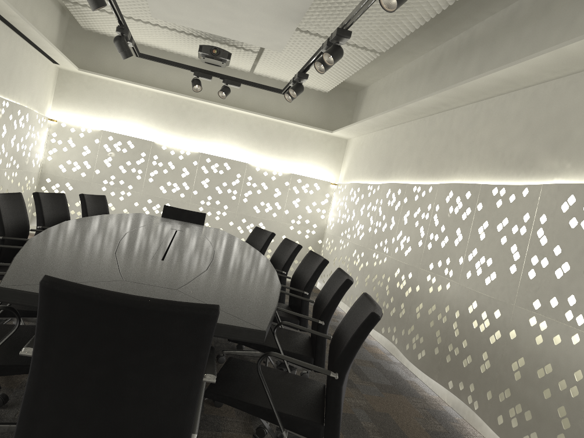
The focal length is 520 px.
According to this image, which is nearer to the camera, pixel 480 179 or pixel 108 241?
pixel 108 241

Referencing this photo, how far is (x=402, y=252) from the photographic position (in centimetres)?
420

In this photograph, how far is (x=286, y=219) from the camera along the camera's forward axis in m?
6.71

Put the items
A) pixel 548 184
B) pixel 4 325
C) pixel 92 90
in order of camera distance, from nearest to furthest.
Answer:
1. pixel 4 325
2. pixel 548 184
3. pixel 92 90

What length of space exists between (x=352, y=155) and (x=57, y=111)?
3658mm

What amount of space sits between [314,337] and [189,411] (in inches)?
52.6

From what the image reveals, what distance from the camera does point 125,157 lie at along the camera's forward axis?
20.6ft

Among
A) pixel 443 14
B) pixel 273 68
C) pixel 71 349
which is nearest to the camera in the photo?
pixel 71 349

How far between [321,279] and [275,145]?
6.02 ft

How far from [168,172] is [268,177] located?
49.0 inches

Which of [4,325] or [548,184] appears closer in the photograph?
[4,325]

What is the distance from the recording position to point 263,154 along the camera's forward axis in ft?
22.1

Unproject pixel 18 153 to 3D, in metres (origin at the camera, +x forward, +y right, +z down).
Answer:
(5.32, -2.82, -0.68)

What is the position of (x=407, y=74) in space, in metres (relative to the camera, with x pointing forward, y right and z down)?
(5.19, 1.16, -1.45)

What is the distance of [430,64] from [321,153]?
7.96ft

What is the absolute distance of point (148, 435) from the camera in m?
1.27

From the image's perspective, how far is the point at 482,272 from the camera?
119 inches

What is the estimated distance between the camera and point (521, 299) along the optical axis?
8.76 ft

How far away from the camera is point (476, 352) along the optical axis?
2951 millimetres

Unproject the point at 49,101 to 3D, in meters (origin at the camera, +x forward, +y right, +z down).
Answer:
(6.12, -2.88, -1.39)

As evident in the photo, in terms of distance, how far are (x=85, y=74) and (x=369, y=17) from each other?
3943 mm

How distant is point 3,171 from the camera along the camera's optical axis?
5.03m

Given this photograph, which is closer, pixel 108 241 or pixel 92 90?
pixel 108 241
